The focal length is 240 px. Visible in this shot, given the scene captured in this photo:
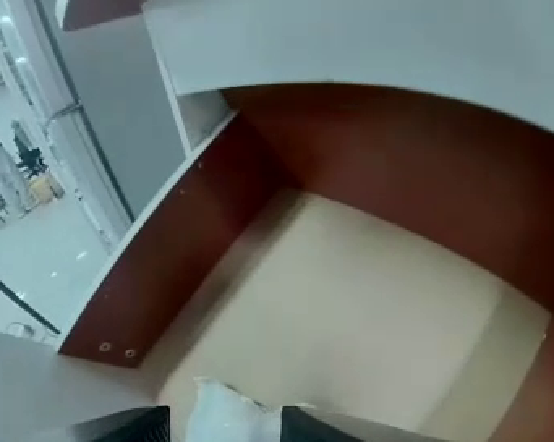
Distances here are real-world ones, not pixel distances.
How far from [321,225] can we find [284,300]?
86 millimetres

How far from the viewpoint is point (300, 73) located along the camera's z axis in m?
0.126

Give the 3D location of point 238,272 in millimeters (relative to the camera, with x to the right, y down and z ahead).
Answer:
(-38, 52, 245)

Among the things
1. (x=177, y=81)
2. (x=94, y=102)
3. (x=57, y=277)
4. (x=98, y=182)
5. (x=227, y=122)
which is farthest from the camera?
(x=57, y=277)

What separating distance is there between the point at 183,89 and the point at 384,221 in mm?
211

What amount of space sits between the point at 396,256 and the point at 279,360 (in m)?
0.139

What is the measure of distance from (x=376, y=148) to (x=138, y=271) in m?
0.213

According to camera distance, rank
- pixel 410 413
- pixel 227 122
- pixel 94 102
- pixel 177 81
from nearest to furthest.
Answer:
pixel 410 413
pixel 177 81
pixel 227 122
pixel 94 102

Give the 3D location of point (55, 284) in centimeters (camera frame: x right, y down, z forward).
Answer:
(-136.0, 31.4, 110.3)

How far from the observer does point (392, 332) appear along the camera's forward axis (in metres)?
0.180

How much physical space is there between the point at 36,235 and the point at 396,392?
264.5 cm

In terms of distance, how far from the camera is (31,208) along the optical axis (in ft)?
6.372

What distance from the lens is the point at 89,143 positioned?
426 millimetres

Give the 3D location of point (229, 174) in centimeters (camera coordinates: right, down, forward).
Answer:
(-4.5, -4.7, 24.2)

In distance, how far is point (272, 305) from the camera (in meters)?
0.216

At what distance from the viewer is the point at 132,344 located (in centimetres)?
18.6

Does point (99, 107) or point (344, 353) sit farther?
point (99, 107)

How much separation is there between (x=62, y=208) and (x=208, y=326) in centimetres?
252.3

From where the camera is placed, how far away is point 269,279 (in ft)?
0.764

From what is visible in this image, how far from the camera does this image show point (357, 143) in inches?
7.69

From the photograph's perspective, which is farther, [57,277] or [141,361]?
[57,277]

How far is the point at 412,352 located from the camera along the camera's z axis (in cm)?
16.7

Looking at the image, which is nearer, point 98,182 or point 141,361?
point 141,361
